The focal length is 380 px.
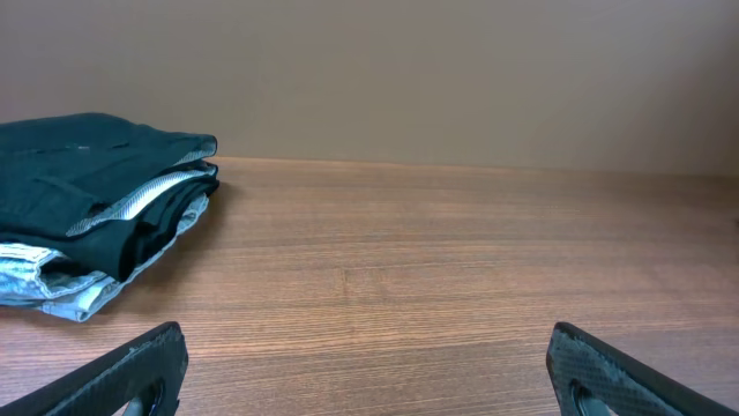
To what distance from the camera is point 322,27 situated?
0.51 metres

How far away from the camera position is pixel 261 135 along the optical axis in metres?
0.58

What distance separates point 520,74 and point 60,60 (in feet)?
2.15

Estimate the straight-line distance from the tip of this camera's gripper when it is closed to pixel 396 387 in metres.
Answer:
0.21

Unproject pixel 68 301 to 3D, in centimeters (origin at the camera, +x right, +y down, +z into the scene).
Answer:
(-22.9, 7.0, 28.1)

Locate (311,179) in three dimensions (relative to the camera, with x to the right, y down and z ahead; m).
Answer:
(-0.088, -0.043, 0.554)

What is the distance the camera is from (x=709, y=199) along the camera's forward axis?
0.69 m

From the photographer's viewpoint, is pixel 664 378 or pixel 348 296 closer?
pixel 664 378

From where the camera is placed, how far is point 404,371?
11.46 inches

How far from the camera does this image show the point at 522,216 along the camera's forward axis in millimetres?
538

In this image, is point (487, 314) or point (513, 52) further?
point (513, 52)

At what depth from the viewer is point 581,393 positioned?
0.08 m

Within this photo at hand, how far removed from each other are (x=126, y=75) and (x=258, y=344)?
43.0cm

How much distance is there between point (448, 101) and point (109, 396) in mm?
602

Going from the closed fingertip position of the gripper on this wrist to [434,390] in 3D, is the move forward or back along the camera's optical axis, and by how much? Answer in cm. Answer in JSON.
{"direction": "forward", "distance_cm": 18.5}

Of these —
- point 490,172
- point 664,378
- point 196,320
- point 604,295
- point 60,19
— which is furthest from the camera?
point 490,172

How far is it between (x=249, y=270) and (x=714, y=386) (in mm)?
423

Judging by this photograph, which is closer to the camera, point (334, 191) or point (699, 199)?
point (334, 191)

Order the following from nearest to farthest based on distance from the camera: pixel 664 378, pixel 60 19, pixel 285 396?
1. pixel 664 378
2. pixel 285 396
3. pixel 60 19

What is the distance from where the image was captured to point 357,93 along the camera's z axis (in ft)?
1.88

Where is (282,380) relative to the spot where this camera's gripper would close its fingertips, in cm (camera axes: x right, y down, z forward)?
(-6.3, 9.1, 17.5)

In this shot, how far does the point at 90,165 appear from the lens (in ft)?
1.14

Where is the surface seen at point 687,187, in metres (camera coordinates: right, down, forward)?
(0.618, -0.041, 0.723)

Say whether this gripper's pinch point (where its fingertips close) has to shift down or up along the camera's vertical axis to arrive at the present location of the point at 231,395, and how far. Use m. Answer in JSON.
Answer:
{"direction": "down", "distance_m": 0.095}

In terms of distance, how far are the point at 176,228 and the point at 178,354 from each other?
11.67 inches

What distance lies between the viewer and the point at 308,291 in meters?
0.35

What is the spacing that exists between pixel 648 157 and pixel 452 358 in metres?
0.70
